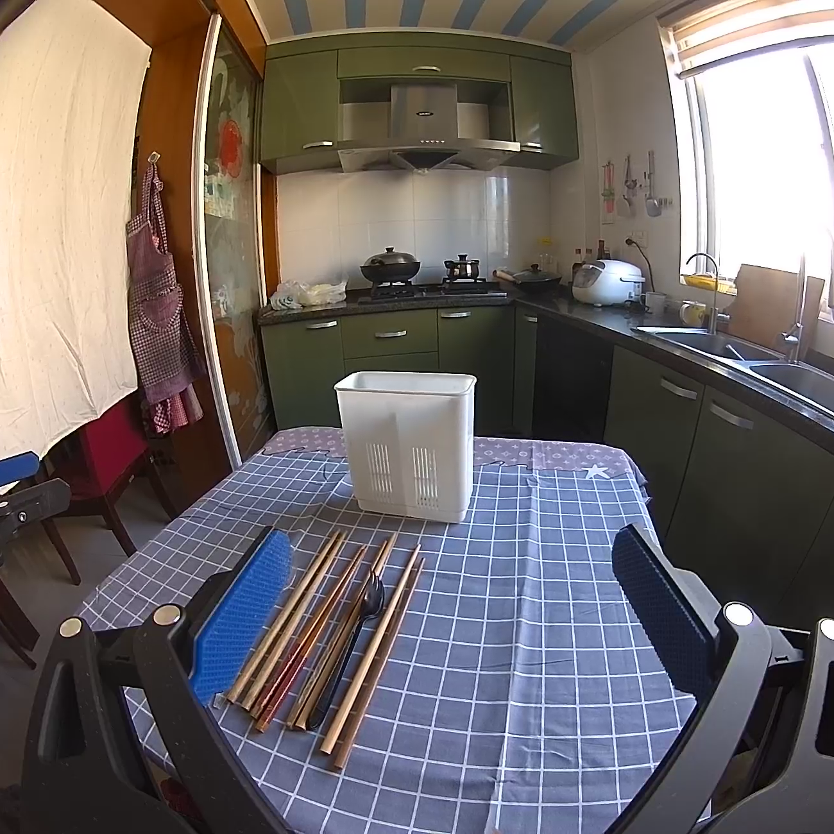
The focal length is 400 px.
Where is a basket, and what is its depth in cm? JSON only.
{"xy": [408, 426], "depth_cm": 39.4}
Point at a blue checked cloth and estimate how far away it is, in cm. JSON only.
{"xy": [526, 705], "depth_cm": 22.7}
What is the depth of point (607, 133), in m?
1.545
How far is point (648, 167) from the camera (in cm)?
136.6
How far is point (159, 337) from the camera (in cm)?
107.9
